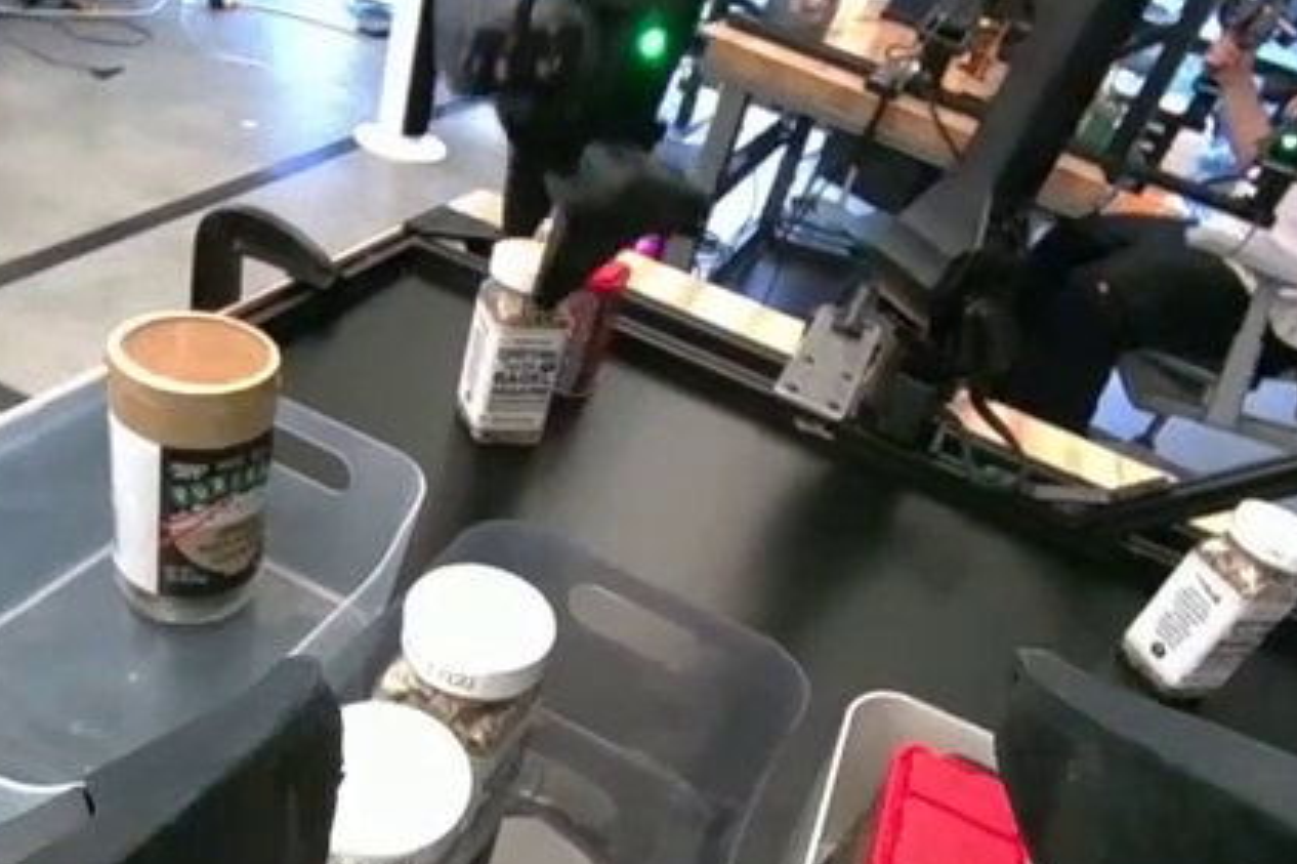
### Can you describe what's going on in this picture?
A black tabletop holds several seasoning jars and clear plastic bins, with dark gripper fingers showing at the bottom edge. Another dark robotic arm reaches down near a white-capped jar at the far side of the table. Behind it are a grey floor, wooden-edged workbenches and a person in dark trousers.

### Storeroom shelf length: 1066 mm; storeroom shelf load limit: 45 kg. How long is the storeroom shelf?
1066 mm

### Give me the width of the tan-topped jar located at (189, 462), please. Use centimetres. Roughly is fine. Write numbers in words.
six centimetres

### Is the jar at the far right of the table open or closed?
It is closed with a white lid.

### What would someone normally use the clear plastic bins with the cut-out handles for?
They are normally used for storing, sorting and carrying things.

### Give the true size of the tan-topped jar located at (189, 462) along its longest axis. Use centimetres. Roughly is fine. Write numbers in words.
twelve centimetres

